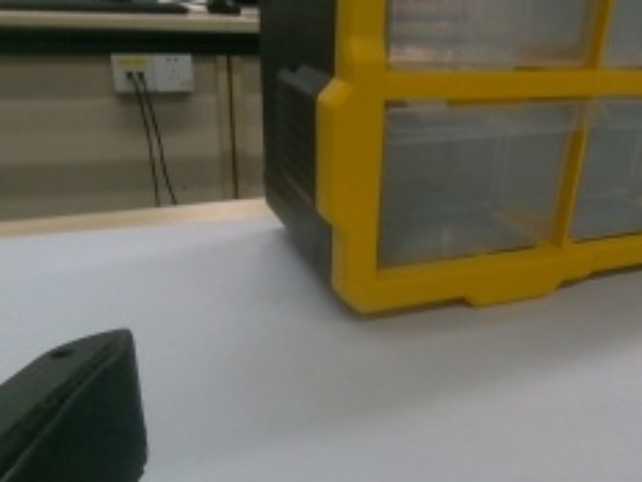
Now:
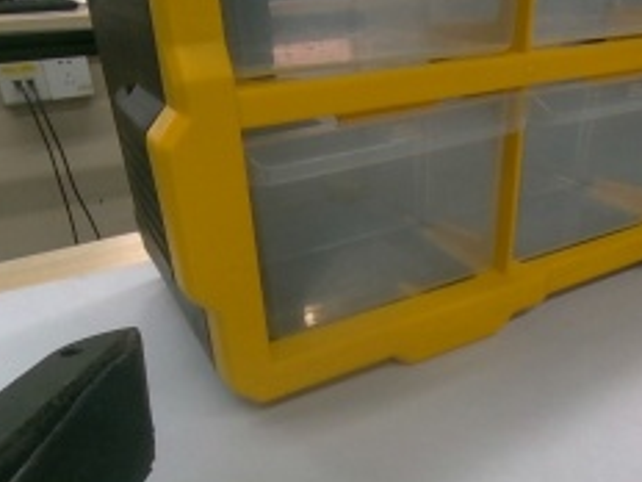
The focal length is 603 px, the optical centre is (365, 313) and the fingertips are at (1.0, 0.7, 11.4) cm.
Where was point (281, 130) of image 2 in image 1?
[410, 106]
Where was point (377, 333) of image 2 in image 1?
[456, 275]
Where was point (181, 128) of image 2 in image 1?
[346, 93]
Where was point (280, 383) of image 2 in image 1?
[379, 300]
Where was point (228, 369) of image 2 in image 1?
[342, 281]
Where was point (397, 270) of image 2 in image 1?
[472, 236]
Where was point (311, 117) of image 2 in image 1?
[431, 99]
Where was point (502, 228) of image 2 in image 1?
[561, 210]
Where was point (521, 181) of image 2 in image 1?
[581, 175]
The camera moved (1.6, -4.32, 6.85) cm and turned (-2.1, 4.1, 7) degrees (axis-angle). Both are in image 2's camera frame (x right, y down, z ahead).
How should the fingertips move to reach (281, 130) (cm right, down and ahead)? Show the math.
Same point in image 1: (410, 106)
Lens distortion: small
Corrected for the turn = (410, 106) rotated by (2.1, -4.1, -7) degrees = (340, 80)
Disparity in x = 340 - 281 = 59 px
Pixels from centre = 340 - 365 = -25 px
Depth = (focal length × move right - pixels from centre × move ahead) / disparity = (603 × 1.6 - (-25) × 6.85) / 59 = (964.8 - (-171.25)) / 59 = 1136.05 / 59 = 19.3 cm
Right of the camera = (x - centre x) × depth / focal length = (281 - 365) × 19.3 / 603 = -2.7 cm
Down from the camera = (y - centre y) × depth / focal length = (130 - 313) × 19.3 / 603 = -5.9 cm
Offset = (right, down, depth) - fingertips = (-2.7, -5.9, 19.3) - (1.0, 0.7, 11.4) = (-3.7, -6.6, 7.9) cm
Between the fingers? no
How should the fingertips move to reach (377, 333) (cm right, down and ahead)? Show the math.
Same point in image 1: (456, 275)
Lens distortion: small
Corrected for the turn = (456, 275) rotated by (2.1, -4.1, -7) degrees = (406, 245)
Disparity in y = 245 - 333 = -88 px
Pixels from centre = 245 - 313 = -68 px
Depth = (focal length × move down - pixels from centre × move ahead) / disparity = (603 × (-4.32) - (-68) × 6.85) / (-88) = (-2604.96 - (-465.8)) / (-88) = -2139.16 / (-88) = 24.3 cm
Right of the camera = (x - centre x) × depth / focal length = (377 - 365) × 24.3 / 603 = 0.5 cm
Down from the camera = (y - centre y) × depth / focal length = (333 - 313) × 24.3 / 603 = 0.8 cm
Offset = (right, down, depth) - fingertips = (0.5, 0.8, 24.3) - (1.0, 0.7, 11.4) = (-0.5, 0.1, 12.9) cm
Between the fingers? no
